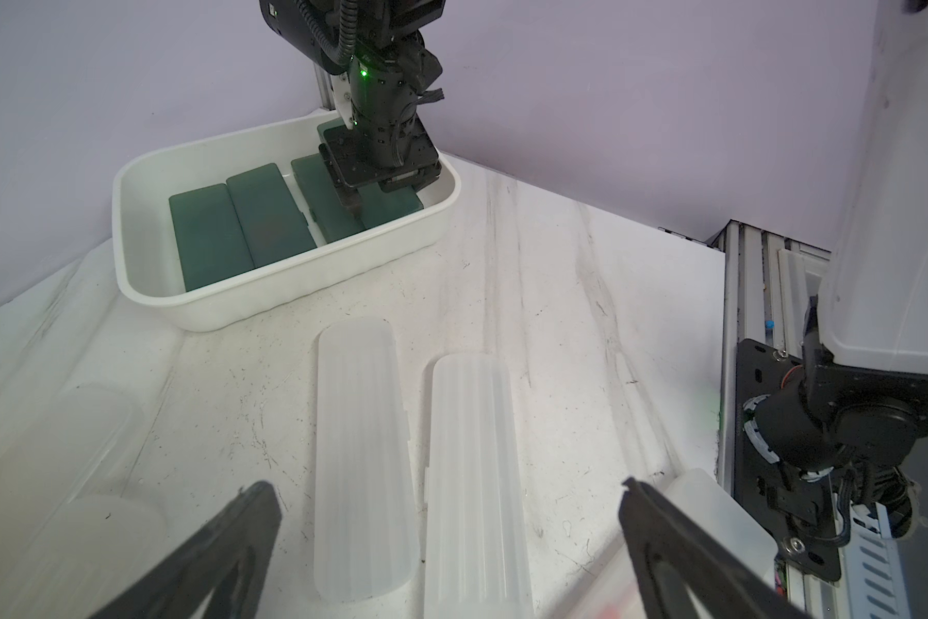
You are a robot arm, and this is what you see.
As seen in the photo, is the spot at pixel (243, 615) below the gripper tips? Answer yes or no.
yes
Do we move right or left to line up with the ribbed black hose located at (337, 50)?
left
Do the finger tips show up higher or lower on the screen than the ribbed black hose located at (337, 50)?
lower
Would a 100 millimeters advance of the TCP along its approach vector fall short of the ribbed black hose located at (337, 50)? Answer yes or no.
yes
